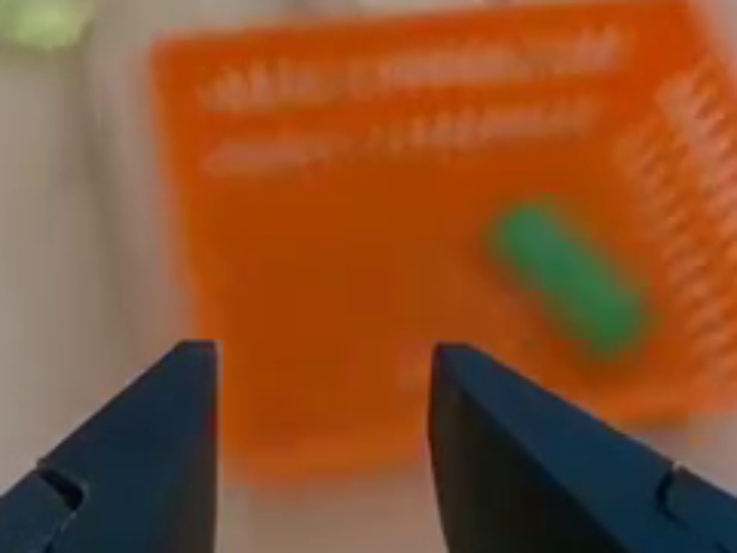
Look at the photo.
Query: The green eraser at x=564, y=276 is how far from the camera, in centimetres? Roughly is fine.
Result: 27 centimetres
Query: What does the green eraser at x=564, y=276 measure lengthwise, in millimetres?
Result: 50 millimetres
